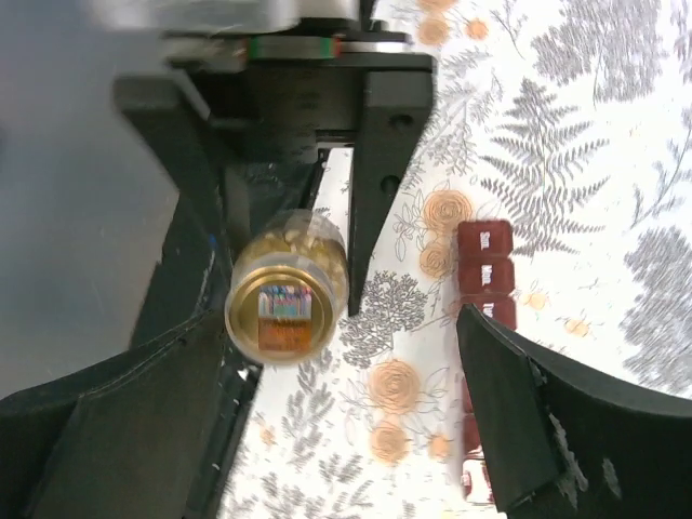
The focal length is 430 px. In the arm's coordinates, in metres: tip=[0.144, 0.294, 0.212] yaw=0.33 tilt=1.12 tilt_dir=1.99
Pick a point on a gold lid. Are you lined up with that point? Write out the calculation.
Gold lid: at (243, 321)
Where the gripper would land if it went straight down: (387, 346)
Gap right in the image ≈ -0.034 m
Gap up in the image ≈ -0.002 m
Image right, in the arm's axes = (cos(yaw), sin(yaw)) = (cos(0.33), sin(0.33)) = (0.946, 0.324)
Image up, in the arm's axes = (-sin(yaw), cos(yaw)) = (-0.324, 0.946)
Move = gap right × image right + gap up × image up = -0.034 × (0.946, 0.324) + (-0.002) × (-0.324, 0.946) = (-0.032, -0.013) m
New position = tip + move = (0.144, 0.294) + (-0.032, -0.013) = (0.112, 0.281) m
Distance to move = √((-0.032)² + (-0.013)²) = 0.035 m
Lined up (within 0.02 m)? 0.035 ≥ 0.02, so no
